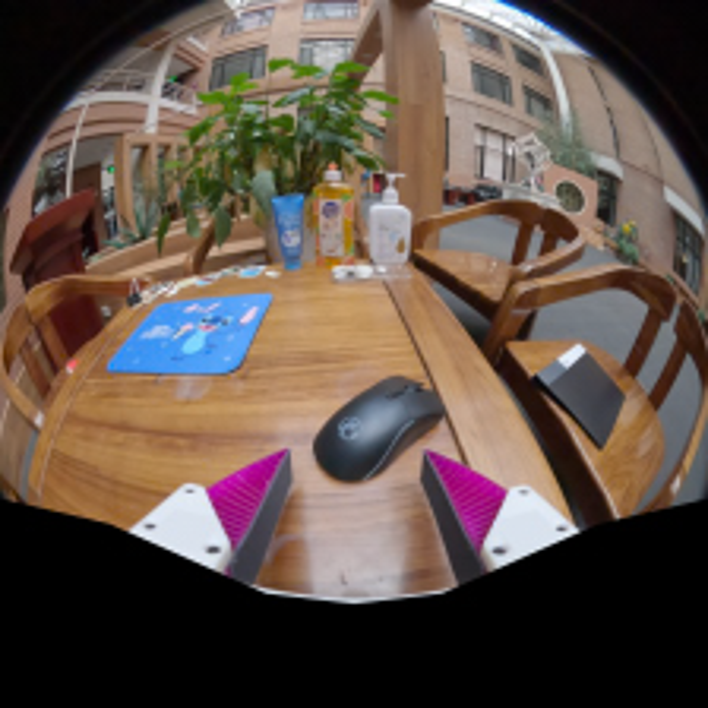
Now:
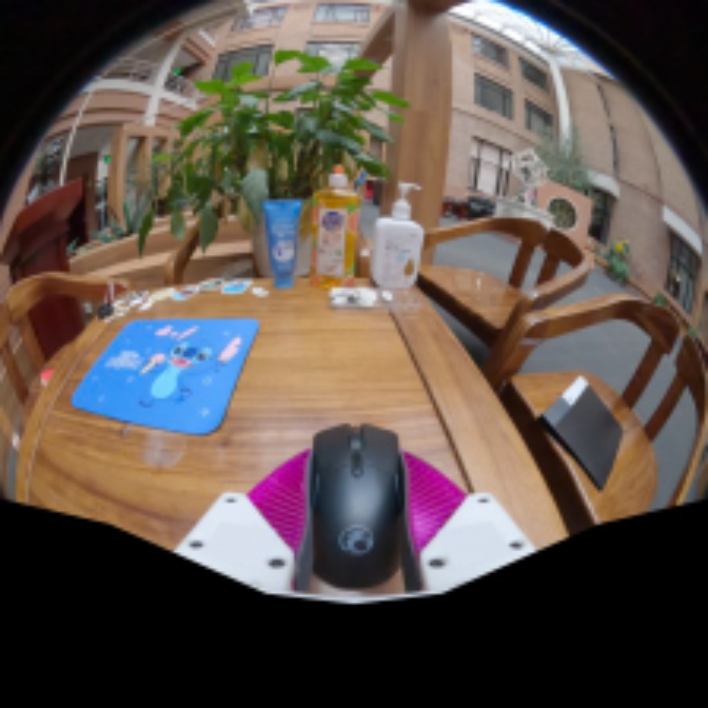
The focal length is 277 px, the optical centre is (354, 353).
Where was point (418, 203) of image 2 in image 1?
[420, 192]
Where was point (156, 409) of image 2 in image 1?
[186, 361]
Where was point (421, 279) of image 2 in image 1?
[421, 260]
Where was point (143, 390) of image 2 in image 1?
[176, 349]
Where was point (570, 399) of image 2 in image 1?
[566, 363]
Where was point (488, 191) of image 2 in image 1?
[495, 178]
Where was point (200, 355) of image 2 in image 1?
[224, 321]
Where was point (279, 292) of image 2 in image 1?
[289, 273]
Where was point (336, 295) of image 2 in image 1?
[337, 271]
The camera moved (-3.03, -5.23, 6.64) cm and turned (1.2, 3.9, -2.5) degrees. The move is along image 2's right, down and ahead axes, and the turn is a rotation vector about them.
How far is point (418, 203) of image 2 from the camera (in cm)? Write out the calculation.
Same point in image 1: (420, 192)
Lens distortion: too large to triangulate
Depth by eye ≈ 139.8 cm
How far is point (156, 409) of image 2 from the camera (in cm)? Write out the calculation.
Same point in image 1: (186, 361)
Lens distortion: too large to triangulate
Depth by eye ≈ 22.9 cm
